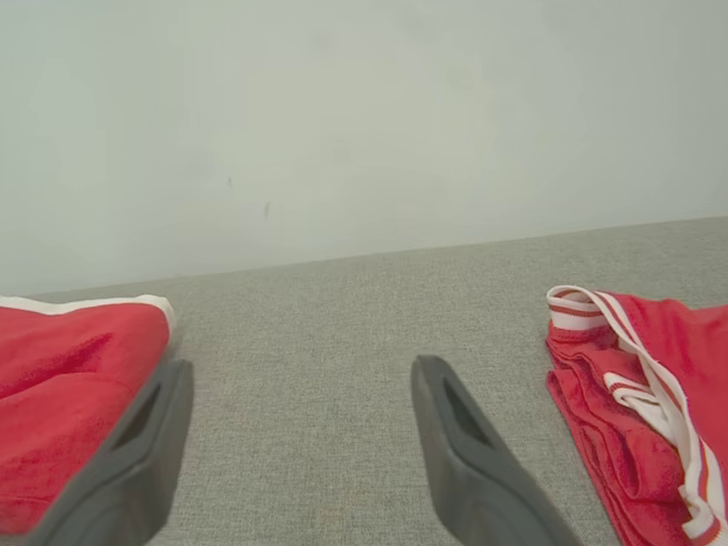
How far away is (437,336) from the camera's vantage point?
330 millimetres

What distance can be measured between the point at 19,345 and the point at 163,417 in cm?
25.7

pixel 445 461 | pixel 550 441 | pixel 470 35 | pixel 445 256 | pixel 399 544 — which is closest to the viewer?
pixel 445 461

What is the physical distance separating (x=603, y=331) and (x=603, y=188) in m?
0.340

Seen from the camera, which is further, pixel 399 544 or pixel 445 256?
pixel 445 256

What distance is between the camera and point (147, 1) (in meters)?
0.517

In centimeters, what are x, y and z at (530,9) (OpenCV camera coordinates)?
(14.2, -22.4, 52.5)

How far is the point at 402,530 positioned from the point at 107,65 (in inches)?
20.22

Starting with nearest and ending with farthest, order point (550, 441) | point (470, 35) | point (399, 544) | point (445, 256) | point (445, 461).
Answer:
point (445, 461) → point (399, 544) → point (550, 441) → point (445, 256) → point (470, 35)

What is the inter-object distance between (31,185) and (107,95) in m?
0.136

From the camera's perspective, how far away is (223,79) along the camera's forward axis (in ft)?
1.791

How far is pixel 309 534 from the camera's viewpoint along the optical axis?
21.3 cm

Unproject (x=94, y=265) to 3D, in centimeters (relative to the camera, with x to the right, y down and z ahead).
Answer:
(-31.4, -0.9, 62.6)

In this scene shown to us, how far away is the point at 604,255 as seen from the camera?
1.392 ft

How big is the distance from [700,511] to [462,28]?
45.5 cm

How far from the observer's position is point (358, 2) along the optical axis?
0.521 metres

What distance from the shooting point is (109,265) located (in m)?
0.626

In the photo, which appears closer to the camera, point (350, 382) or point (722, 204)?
point (350, 382)

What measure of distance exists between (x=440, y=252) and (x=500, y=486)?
375 mm

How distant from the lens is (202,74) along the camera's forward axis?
1.785 feet

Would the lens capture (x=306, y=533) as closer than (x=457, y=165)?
Yes

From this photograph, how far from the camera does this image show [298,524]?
0.217 m

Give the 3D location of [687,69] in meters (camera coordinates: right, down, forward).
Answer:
(0.289, -0.179, 0.544)
